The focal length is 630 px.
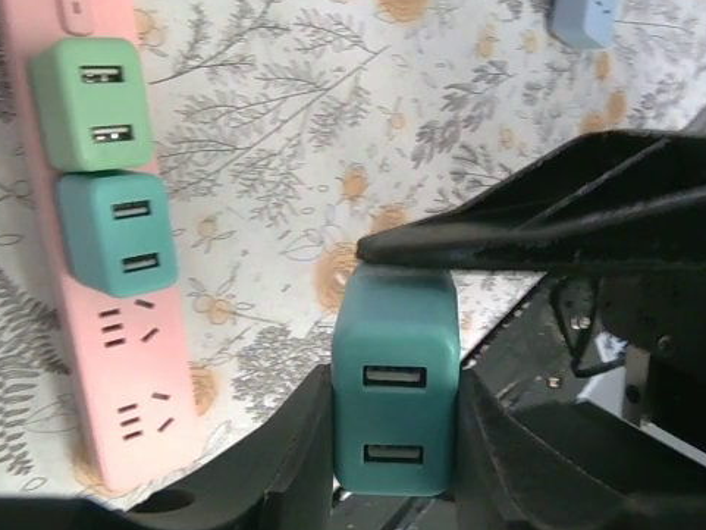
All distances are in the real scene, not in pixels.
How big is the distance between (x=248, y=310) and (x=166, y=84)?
0.375ft

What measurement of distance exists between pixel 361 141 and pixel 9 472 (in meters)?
0.234

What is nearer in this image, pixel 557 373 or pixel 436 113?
pixel 436 113

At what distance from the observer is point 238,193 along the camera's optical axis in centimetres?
31.9

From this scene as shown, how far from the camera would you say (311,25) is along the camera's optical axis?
332mm

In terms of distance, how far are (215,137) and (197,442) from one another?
14.3 centimetres

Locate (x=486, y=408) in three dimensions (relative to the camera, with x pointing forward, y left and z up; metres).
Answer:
(0.108, -0.023, -0.025)

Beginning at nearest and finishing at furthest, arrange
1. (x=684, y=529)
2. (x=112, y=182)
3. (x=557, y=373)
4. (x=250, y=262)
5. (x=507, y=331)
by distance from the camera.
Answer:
1. (x=684, y=529)
2. (x=112, y=182)
3. (x=250, y=262)
4. (x=507, y=331)
5. (x=557, y=373)

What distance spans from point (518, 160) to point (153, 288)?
301mm

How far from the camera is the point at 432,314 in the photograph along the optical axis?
0.126 m

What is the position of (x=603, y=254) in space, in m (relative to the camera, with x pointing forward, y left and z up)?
(0.123, -0.051, 0.002)

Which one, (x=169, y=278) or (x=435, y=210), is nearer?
(x=169, y=278)

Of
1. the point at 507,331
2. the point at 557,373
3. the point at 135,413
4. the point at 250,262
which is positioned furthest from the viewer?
the point at 557,373

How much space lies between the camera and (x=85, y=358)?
0.258 metres

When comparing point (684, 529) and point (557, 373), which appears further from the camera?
point (557, 373)

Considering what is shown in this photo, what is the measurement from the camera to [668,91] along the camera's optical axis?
1.839ft

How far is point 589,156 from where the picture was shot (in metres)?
0.165

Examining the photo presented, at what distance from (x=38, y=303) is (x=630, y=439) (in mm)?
234

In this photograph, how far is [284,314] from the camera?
1.127 ft

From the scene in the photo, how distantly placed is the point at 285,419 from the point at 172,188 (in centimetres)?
21.6

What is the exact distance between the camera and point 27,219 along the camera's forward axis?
0.266 metres

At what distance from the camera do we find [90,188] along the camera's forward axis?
210 mm

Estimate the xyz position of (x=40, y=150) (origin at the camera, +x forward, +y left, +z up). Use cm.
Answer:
(24.0, 11.3, 4.1)
